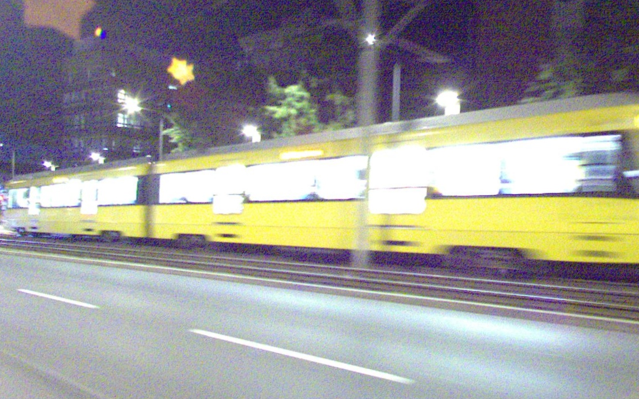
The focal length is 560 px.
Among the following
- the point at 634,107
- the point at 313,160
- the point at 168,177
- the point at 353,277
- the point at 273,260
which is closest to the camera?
the point at 634,107

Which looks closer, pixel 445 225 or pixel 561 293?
pixel 561 293

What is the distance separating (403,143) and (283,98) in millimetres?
22909

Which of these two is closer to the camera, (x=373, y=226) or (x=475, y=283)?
(x=475, y=283)

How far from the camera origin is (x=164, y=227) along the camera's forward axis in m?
22.0

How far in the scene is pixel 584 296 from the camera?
9045mm

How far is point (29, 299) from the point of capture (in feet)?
32.8

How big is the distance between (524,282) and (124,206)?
727 inches

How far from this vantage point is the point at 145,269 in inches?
554

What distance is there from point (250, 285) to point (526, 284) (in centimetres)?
562

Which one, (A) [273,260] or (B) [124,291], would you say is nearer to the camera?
(B) [124,291]

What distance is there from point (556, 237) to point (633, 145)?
3086 mm

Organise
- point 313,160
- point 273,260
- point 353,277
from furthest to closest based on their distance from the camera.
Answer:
1. point 273,260
2. point 313,160
3. point 353,277

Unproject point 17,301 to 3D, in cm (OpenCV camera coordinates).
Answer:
(-512, 168, 980)

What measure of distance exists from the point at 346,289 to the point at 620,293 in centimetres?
447

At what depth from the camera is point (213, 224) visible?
1963cm

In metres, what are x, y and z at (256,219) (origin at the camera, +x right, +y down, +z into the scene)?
(-1.99, 0.61, 17.96)

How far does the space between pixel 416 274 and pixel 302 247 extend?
3898 mm

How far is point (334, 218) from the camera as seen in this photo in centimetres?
1543

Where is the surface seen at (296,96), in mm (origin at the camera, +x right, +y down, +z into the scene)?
(-1429, -6500, 36512)

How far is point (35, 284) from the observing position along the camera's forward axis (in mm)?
12221

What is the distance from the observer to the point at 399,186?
535 inches

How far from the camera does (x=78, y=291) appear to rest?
1101 centimetres
